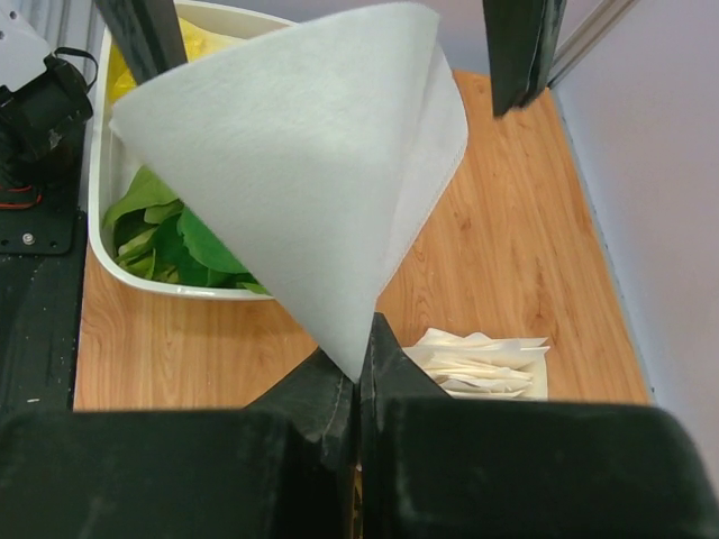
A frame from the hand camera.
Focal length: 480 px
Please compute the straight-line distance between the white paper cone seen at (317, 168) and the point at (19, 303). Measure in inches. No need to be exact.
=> 19 inches
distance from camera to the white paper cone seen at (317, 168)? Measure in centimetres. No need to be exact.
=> 7 centimetres
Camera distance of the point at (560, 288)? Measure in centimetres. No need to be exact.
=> 69 centimetres
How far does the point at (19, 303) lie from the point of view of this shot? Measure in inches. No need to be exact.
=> 18 inches
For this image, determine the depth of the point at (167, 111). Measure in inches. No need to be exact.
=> 3 inches
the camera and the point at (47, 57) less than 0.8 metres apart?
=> Yes
